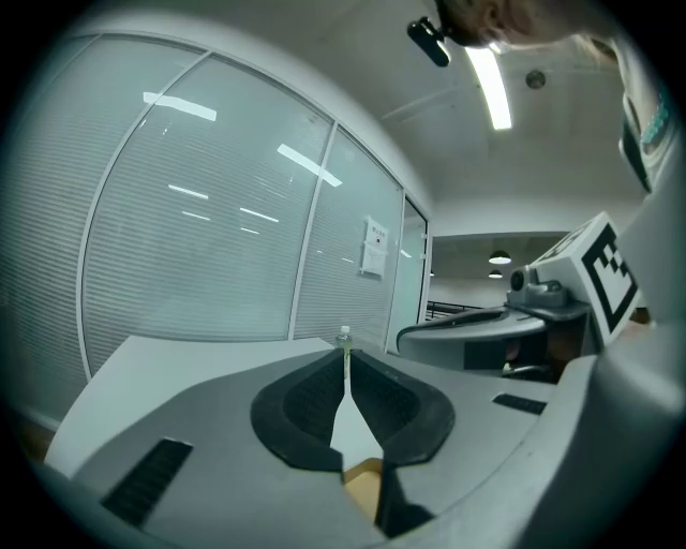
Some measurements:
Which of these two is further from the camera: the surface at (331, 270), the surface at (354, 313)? surface at (354, 313)
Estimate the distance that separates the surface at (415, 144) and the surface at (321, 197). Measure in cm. 220.5
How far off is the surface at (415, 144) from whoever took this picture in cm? 201.6
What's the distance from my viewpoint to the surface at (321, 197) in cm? 100.3
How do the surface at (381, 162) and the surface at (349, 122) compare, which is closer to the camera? surface at (349, 122)
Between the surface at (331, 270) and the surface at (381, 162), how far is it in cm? 121.8
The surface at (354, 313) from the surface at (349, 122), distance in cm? 167.6
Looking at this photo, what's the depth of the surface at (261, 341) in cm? 76.2
